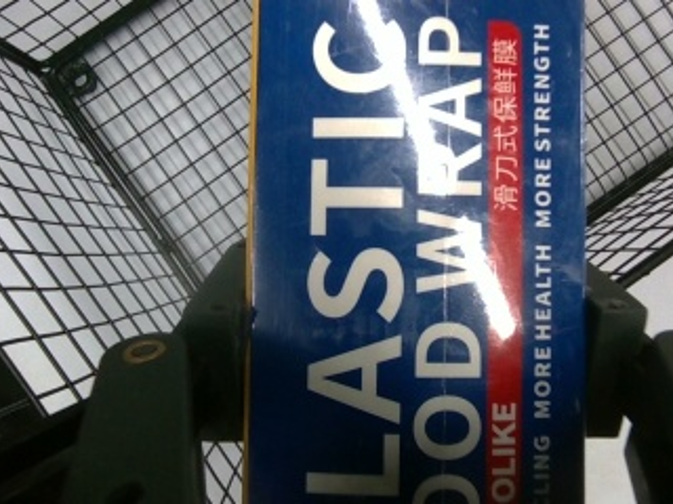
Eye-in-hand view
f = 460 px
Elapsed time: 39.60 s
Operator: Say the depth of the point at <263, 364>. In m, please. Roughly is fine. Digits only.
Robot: 0.08
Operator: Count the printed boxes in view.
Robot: There is one printed box.
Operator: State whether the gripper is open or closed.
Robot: The gripper is open, with its fingers spread to either side of the box.
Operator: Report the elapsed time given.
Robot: 39.60 s
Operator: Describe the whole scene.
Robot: A blue box with large white lettering and a red stripe stands between two dark gripper fingers. Behind it is a black wire mesh basket, with a pale surface showing through the gaps.
